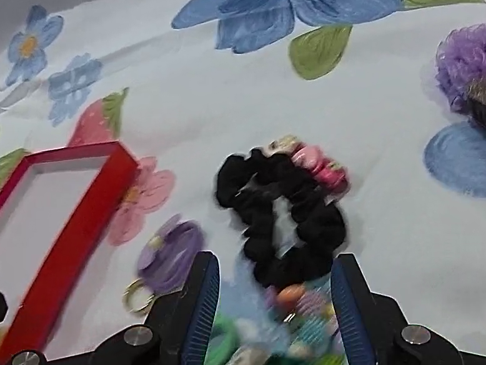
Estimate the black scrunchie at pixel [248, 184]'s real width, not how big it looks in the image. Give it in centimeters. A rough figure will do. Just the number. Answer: 5
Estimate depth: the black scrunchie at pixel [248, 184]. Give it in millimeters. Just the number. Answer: 225
